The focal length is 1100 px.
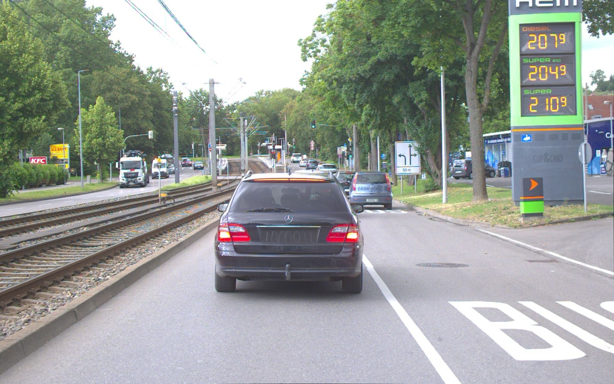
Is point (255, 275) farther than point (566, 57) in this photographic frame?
No

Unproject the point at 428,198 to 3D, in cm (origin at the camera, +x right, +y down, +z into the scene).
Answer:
(530, 47, 4721)

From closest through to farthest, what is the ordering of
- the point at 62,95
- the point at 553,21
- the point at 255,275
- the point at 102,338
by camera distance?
the point at 102,338 < the point at 255,275 < the point at 553,21 < the point at 62,95

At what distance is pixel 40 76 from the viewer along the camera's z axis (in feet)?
209

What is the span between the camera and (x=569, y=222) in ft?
89.6

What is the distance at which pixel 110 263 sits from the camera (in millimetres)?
16851

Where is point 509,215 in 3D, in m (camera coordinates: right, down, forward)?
(5.47, 0.74, 29.37)

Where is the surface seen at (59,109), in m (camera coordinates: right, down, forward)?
(-14.75, -4.71, 65.98)

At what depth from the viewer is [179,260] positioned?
1811cm

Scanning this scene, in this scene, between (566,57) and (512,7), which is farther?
(512,7)

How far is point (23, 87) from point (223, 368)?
5843cm

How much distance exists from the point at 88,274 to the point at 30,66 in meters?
50.9

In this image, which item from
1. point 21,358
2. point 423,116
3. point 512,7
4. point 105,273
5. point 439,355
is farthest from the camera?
point 423,116

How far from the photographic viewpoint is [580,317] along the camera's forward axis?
11360 millimetres

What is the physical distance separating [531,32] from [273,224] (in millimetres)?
20597

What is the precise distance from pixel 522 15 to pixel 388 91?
2180cm

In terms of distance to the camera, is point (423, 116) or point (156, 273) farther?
point (423, 116)

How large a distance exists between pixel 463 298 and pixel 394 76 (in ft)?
122

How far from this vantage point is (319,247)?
1218cm

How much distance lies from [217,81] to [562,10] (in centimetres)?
4356

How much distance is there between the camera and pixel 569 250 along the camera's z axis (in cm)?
2054

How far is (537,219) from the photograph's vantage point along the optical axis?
28.0m

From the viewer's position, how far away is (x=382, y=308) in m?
12.0
